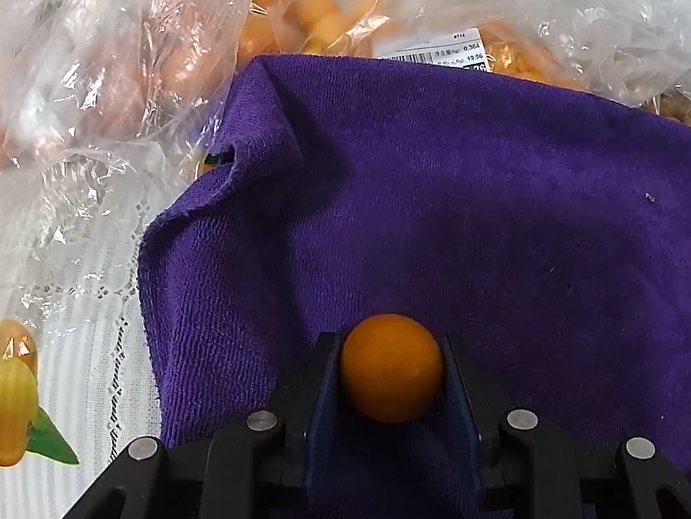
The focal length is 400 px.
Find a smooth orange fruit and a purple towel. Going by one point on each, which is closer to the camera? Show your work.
Smooth orange fruit: at (390, 365), depth ≈ 10.2 cm
Purple towel: at (589, 239), depth ≈ 17.2 cm
Depths: 10.2 < 17.2
Answer: smooth orange fruit
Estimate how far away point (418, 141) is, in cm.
18.0
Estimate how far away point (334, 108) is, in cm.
16.7
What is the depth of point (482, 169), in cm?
18.3
